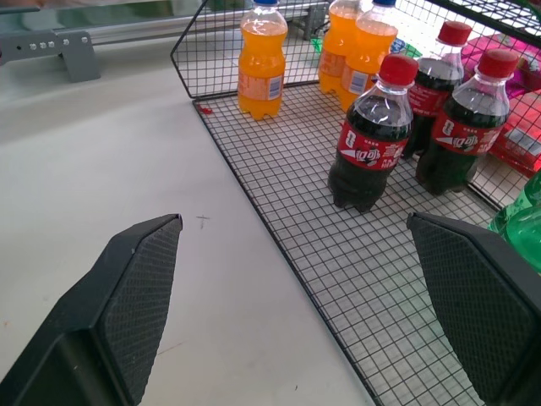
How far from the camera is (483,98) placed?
12.36 inches

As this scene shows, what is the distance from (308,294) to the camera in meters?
0.289

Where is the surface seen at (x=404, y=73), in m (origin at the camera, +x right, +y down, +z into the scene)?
(0.112, -0.106, 0.271)

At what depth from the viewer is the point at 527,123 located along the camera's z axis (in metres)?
0.415

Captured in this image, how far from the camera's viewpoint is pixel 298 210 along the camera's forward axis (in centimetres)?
36.3

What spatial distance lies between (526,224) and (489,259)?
19.7cm

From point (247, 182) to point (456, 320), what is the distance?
31.9 centimetres

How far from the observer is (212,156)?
411mm

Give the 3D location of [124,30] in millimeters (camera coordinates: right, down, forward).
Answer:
(-218, -263, 504)

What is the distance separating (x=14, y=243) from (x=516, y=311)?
0.366m

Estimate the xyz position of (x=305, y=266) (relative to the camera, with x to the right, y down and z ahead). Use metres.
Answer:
(0.036, 0.059, 0.313)

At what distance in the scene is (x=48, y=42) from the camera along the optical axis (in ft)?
1.487

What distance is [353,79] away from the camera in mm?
469

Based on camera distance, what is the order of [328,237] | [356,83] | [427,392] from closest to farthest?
[427,392] → [328,237] → [356,83]

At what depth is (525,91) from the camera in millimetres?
441

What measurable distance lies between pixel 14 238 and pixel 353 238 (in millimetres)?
324

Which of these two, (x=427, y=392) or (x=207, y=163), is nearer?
(x=427, y=392)

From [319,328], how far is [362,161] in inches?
6.14

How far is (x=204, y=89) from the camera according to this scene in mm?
522

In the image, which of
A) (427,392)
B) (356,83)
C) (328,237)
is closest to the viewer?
(427,392)

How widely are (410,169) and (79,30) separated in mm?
496

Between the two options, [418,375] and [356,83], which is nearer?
[418,375]

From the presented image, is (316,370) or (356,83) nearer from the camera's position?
(316,370)
